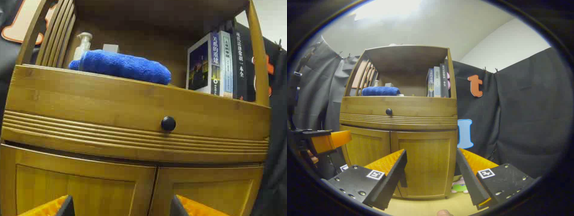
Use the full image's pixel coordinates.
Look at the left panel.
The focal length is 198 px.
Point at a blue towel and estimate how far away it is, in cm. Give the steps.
Position in the image: (122, 66)
Edges: (81, 58), (170, 73)
Apparent size = sqrt((170 - 81)^2 + (73 - 58)^2) = 90 px
True size: about 17.1 cm
Depth = focal length * true size / apparent size = 198 * 17.1 / 90 = 37.6 cm
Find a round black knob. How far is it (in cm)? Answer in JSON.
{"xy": [169, 123], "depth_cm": 30.7}
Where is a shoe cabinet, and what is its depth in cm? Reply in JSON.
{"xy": [133, 129], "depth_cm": 30.6}
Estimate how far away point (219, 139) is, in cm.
32.2
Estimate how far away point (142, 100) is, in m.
0.314
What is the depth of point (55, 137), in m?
0.288
